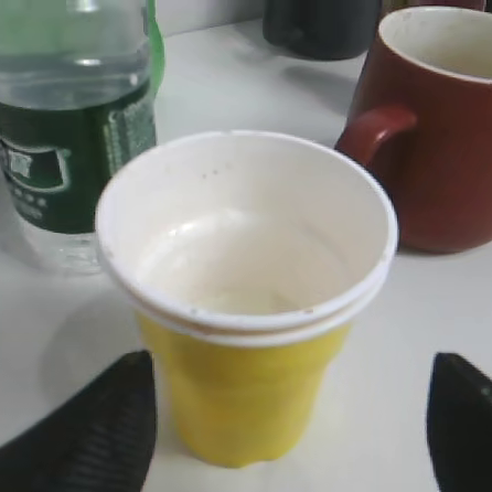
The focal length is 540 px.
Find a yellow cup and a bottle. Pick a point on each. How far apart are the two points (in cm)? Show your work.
Yellow cup: pixel (247, 243), depth ≈ 16.4 cm
Bottle: pixel (61, 66), depth ≈ 16.6 cm
Offset across the image ≈ 7.8 cm
Depth offset = 16.6 - 16.4 = 0.2 cm
Total distance = √(offset across the image² + depth offset²) = √(7.8² + 0.2²) = 7.8 cm
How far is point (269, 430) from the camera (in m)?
0.15
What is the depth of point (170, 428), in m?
0.17
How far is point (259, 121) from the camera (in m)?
0.33
